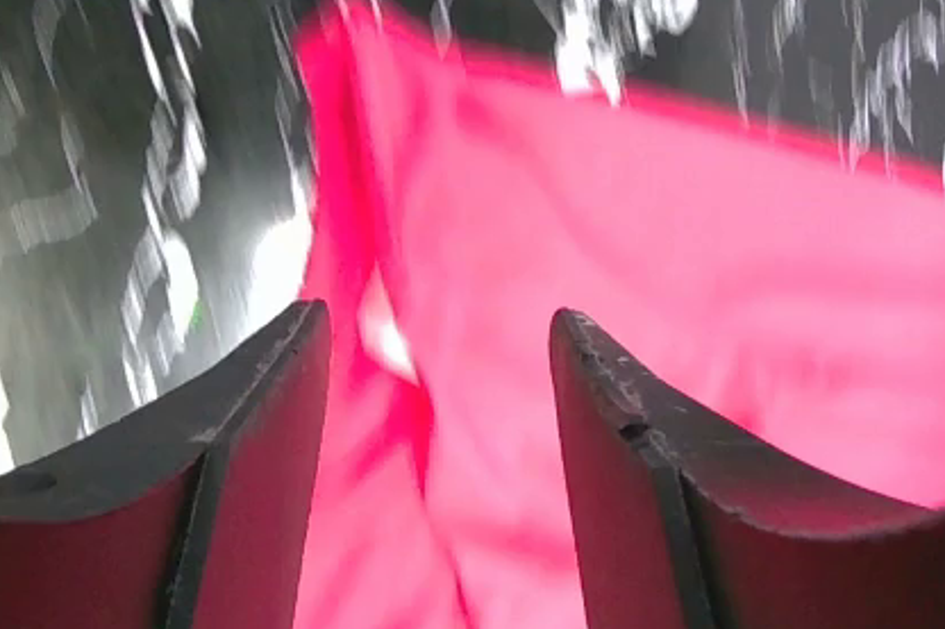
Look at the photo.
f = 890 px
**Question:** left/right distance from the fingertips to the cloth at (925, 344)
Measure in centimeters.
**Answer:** Close to 23.3 cm to the right.

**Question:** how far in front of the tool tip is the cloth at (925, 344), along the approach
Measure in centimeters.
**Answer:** That'd be 15.0 cm.

